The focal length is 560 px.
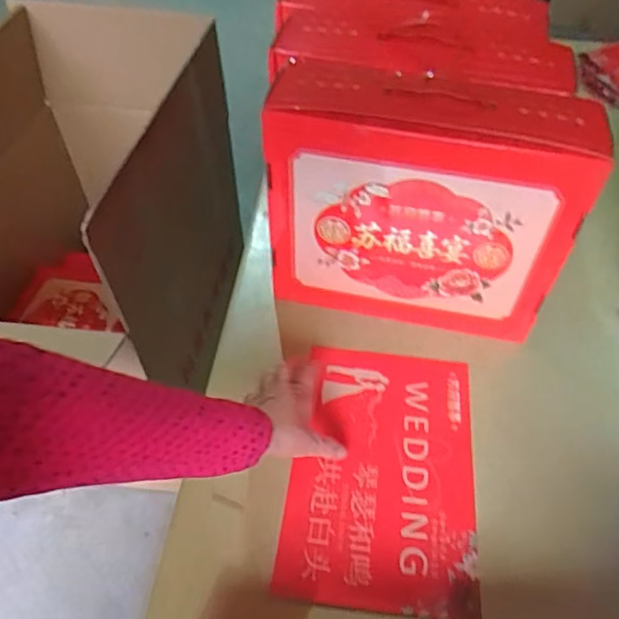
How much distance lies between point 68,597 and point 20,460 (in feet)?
3.342

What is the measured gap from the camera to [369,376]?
0.672 m

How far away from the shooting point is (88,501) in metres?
1.234

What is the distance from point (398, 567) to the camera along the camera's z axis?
53.3 cm

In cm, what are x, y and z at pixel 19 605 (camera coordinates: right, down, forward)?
(-59.7, 60.9, 114.8)

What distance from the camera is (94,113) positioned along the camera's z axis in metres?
1.241

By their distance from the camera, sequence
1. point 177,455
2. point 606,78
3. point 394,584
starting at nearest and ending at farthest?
point 177,455
point 394,584
point 606,78

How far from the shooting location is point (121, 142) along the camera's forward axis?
126.3 cm

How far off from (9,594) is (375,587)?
989 millimetres

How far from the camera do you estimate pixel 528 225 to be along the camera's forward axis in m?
0.572

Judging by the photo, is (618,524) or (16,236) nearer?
(618,524)

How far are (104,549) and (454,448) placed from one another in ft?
2.992

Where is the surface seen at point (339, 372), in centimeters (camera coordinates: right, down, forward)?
(3.7, 7.7, 67.7)

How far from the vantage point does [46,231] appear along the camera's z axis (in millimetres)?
1255

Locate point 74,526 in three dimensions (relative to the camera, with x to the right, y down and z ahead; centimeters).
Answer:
(-51.1, 47.3, 121.7)

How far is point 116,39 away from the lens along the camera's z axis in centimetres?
112.0

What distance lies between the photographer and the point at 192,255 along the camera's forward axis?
1.087m

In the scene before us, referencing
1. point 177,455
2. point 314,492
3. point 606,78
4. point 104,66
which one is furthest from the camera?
point 104,66

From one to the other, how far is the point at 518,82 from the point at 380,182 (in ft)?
0.582

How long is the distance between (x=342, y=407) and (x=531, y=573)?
0.850 feet

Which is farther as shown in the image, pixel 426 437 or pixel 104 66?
pixel 104 66

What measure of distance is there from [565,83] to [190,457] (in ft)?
1.727

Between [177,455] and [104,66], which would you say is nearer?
[177,455]
